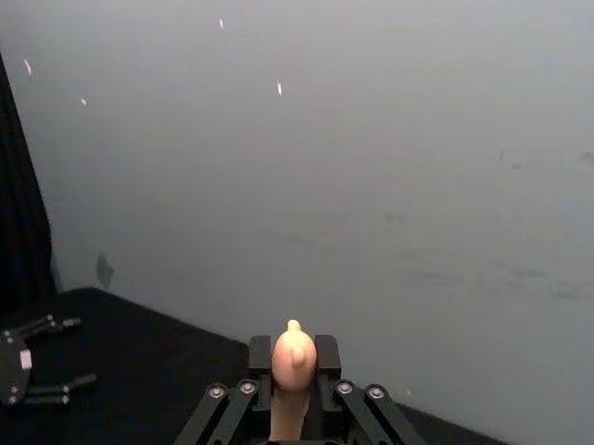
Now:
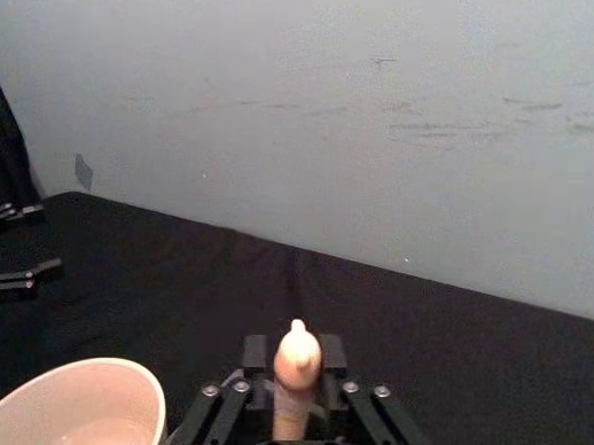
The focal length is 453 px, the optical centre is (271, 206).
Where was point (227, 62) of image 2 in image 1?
[254, 197]
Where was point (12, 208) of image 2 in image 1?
[53, 320]
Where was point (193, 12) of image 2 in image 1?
[228, 152]
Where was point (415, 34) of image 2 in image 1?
[421, 200]
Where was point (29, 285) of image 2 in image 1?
[65, 400]
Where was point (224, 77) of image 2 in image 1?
[250, 209]
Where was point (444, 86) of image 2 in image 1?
[445, 245]
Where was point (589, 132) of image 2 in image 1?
[570, 299]
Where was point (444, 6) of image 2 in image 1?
[445, 182]
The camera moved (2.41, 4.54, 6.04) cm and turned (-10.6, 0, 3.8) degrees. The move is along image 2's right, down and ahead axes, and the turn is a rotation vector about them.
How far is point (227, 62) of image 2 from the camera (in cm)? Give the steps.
Same point in image 1: (254, 197)
Lens distortion: small
Without the rotation = (254, 197) rotated by (10.6, 0, -3.8) degrees = (250, 113)
Parallax in y = 113 - 62 = 51 px
Pixels from centre = 113 - 206 = -93 px
Depth = (focal length * move down - pixels from centre * move ahead) / parallax = (453 * 4.54 - (-93) * 6.04) / 51 = (2056.62 - (-561.72)) / 51 = 2618.34 / 51 = 51.3 cm
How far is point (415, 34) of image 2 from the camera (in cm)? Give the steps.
Same point in image 1: (421, 200)
Lens distortion: small
Without the rotation = (421, 200) rotated by (10.6, 0, -3.8) degrees = (421, 105)
Parallax in y = 105 - 34 = 71 px
Pixels from centre = 105 - 206 = -101 px
Depth = (focal length * move down - pixels from centre * move ahead) / parallax = (453 * 4.54 - (-101) * 6.04) / 71 = (2056.62 - (-610.04)) / 71 = 2666.66 / 71 = 37.6 cm
